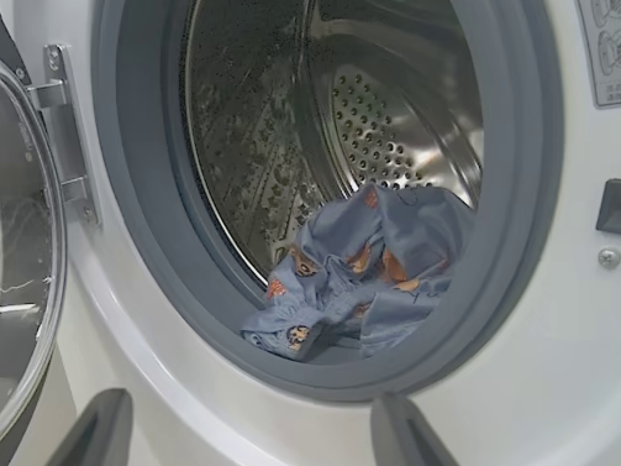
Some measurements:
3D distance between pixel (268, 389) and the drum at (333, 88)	46 cm.
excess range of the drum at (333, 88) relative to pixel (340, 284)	30 cm.
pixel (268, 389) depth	46 cm.
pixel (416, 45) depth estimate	73 cm.
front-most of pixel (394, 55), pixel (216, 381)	Pixel (216, 381).
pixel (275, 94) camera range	78 cm.
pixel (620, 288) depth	29 cm.
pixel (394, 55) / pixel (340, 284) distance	35 cm.
